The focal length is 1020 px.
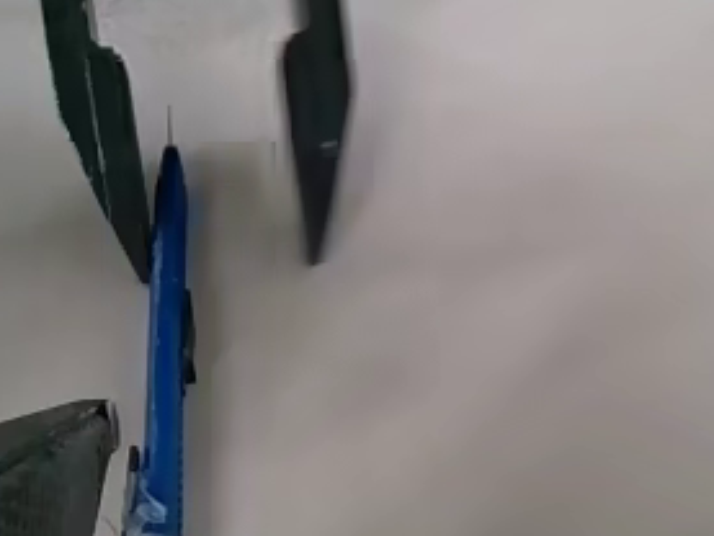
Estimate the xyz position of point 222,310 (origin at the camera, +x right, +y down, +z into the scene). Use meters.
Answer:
(-0.030, 0.010, 0.232)

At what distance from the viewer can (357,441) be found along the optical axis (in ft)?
0.696

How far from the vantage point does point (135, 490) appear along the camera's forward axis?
0.646ft

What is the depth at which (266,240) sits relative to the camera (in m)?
0.245

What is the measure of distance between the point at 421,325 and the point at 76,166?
9.6 centimetres

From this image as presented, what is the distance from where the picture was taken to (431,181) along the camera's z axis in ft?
0.856

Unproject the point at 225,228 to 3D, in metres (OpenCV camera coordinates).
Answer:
(-0.031, -0.009, 0.247)

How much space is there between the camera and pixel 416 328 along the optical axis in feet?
0.759

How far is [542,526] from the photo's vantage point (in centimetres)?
20.1

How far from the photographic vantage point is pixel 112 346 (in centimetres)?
22.4

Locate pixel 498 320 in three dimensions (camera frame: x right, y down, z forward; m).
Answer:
(0.033, 0.012, 0.234)

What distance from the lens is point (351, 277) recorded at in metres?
0.240

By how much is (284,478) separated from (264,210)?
0.241 feet

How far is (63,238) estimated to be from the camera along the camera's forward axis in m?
0.243
